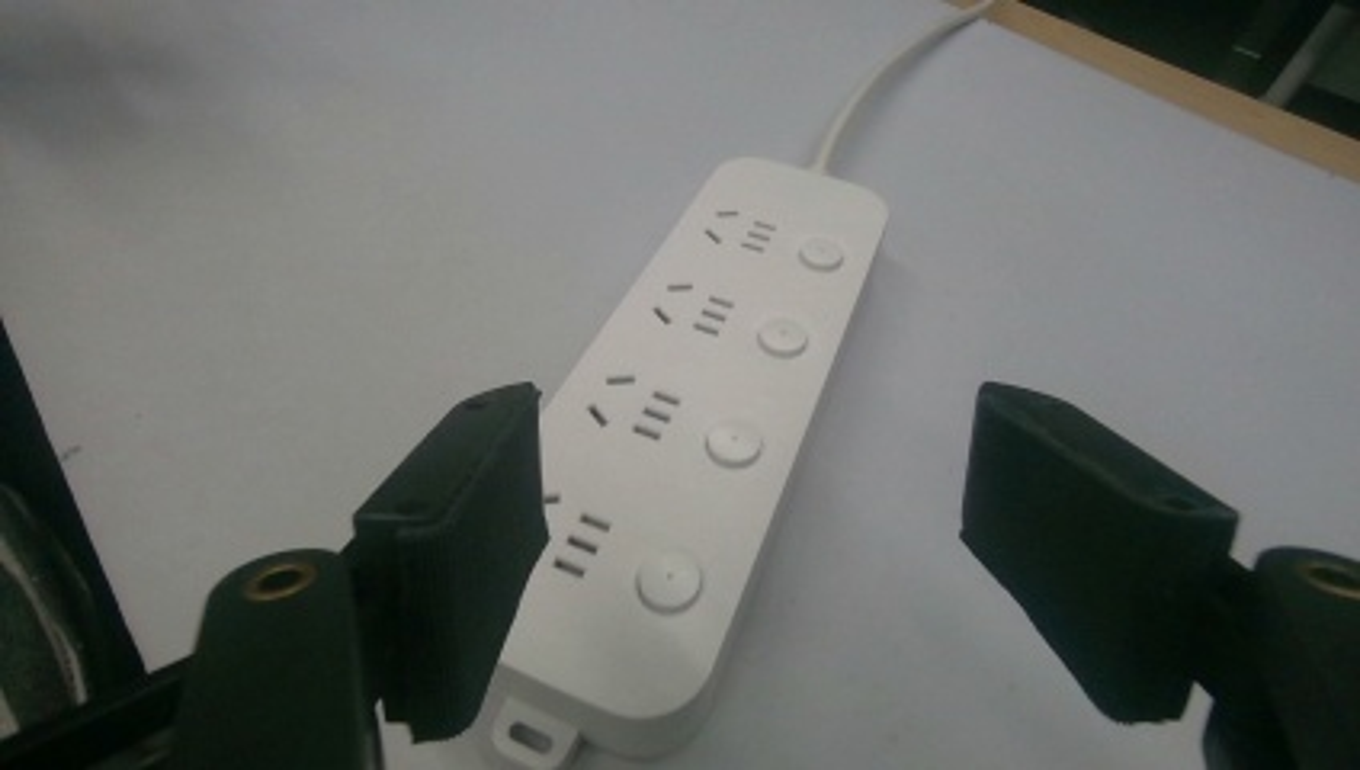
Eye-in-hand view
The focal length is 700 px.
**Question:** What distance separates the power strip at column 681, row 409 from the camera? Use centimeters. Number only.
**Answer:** 19.0

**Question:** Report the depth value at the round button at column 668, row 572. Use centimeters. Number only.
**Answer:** 15.9

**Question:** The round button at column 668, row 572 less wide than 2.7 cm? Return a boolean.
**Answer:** true

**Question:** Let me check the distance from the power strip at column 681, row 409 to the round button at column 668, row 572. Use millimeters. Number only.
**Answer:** 48

